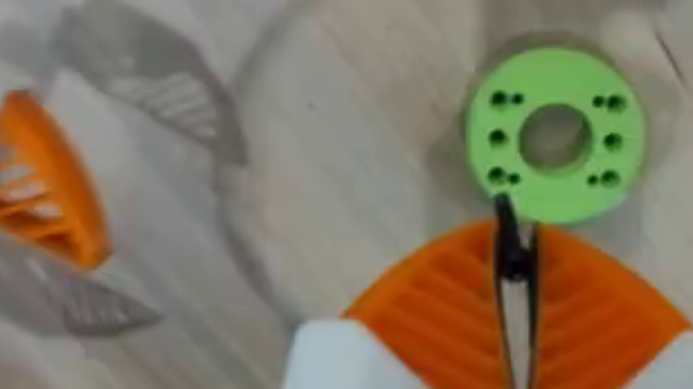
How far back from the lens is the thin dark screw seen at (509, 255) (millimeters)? About 182 mm from the camera.
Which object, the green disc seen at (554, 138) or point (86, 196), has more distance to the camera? The green disc seen at (554, 138) is deeper.
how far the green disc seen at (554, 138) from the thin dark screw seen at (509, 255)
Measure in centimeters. It comes to 24.6 cm.
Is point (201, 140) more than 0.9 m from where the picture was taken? no
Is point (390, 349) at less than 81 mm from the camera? no
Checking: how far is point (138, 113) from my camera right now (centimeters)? That's 43.6 cm.
